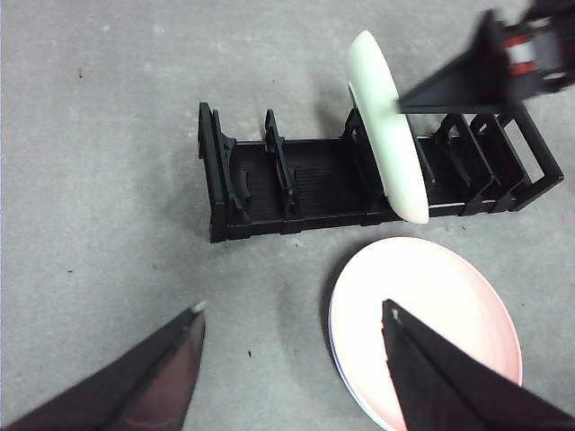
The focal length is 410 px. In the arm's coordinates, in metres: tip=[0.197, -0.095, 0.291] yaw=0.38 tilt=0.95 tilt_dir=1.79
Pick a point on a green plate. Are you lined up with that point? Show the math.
Green plate: pixel (385, 135)
Where the gripper would land if it went straight down: (226, 423)
Offset right in the image ≈ 0.097 m
Offset up in the image ≈ 0.191 m
Image right, in the arm's axes = (cos(yaw), sin(yaw)) = (cos(0.38), sin(0.38)) = (0.929, 0.371)
Image up, in the arm's axes = (-sin(yaw), cos(yaw)) = (-0.371, 0.929)
Move = offset right × image right + offset up × image up = 0.097 × (0.929, 0.371) + 0.191 × (-0.371, 0.929) = (0.019, 0.213) m
Goal = tip + move = (0.197, -0.095) + (0.019, 0.213) = (0.216, 0.118) m
Distance to move = √(0.019² + 0.213²) = 0.214 m
Lined up (within 0.02 m)? 0.214 ≥ 0.02, so no
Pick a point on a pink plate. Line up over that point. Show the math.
Pink plate: pixel (432, 314)
Where the gripper would land if it went straight down: (226, 423)
Offset right in the image ≈ 0.207 m
Offset up in the image ≈ 0.107 m
Image right, in the arm's axes = (cos(yaw), sin(yaw)) = (cos(0.38), sin(0.38)) = (0.929, 0.371)
Image up, in the arm's axes = (-sin(yaw), cos(yaw)) = (-0.371, 0.929)
Move = offset right × image right + offset up × image up = 0.207 × (0.929, 0.371) + 0.107 × (-0.371, 0.929) = (0.153, 0.176) m
Goal = tip + move = (0.197, -0.095) + (0.153, 0.176) = (0.350, 0.081) m
Distance to move = √(0.153² + 0.176²) = 0.233 m
Lined up already (within 0.02 m)? 0.233 ≥ 0.02, so no
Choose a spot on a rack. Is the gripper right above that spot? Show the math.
Rack: pixel (305, 189)
Where the gripper would land if it went straight down: (226, 423)
Offset right in the image ≈ 0.066 m
Offset up in the image ≈ 0.238 m
Image right, in the arm's axes = (cos(yaw), sin(yaw)) = (cos(0.38), sin(0.38)) = (0.929, 0.371)
Image up, in the arm's axes = (-sin(yaw), cos(yaw)) = (-0.371, 0.929)
Move = offset right × image right + offset up × image up = 0.066 × (0.929, 0.371) + 0.238 × (-0.371, 0.929) = (-0.027, 0.246) m
Goal = tip + move = (0.197, -0.095) + (-0.027, 0.246) = (0.170, 0.151) m
Distance to move = √((-0.027)² + 0.246²) = 0.247 m
Lined up (within 0.02 m)? 0.247 ≥ 0.02, so no
